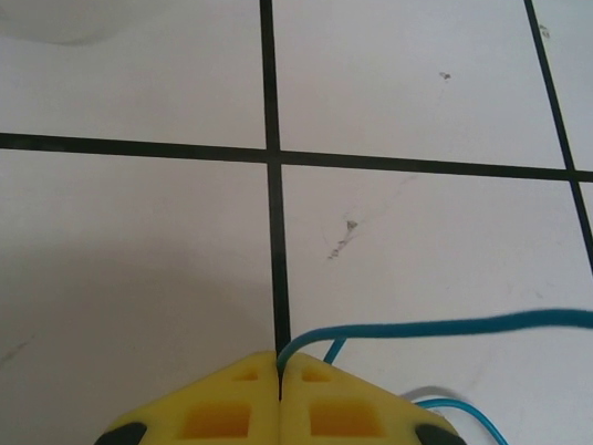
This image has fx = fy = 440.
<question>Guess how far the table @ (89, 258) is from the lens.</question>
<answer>94mm</answer>
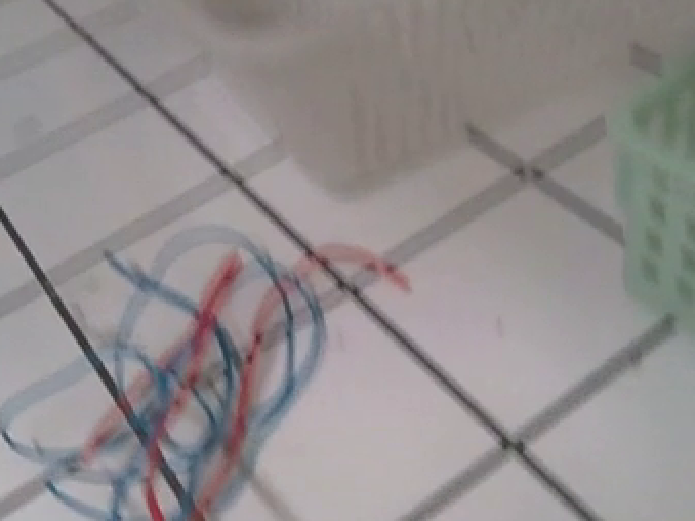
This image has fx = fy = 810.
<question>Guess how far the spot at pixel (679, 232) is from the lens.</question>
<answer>259mm</answer>
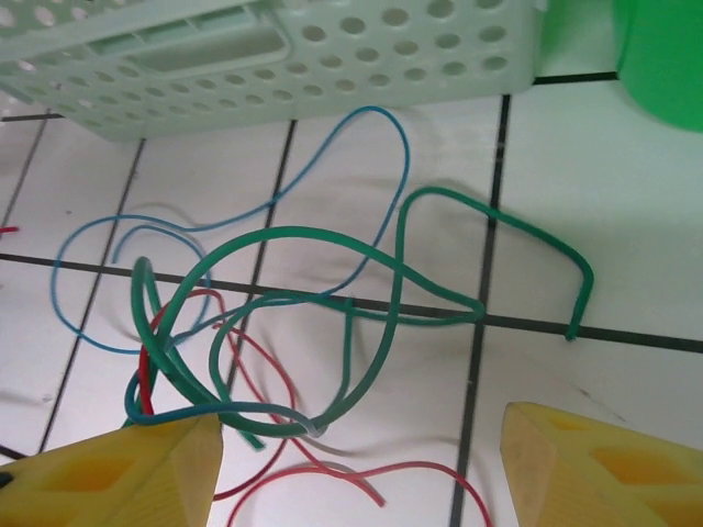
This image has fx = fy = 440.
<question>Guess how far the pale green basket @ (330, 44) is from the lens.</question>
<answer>155mm</answer>
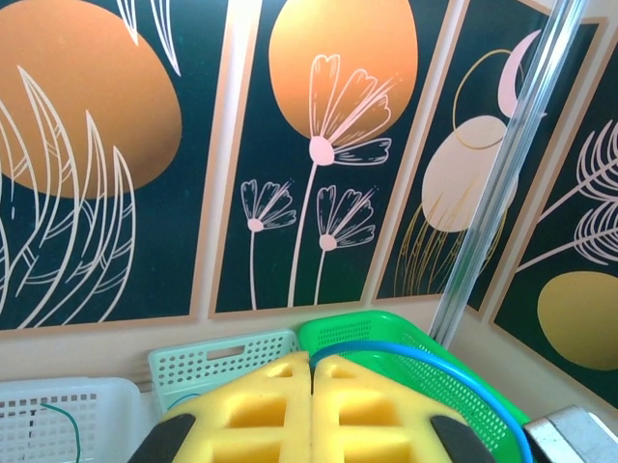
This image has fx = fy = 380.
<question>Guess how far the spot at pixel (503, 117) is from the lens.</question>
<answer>771mm</answer>
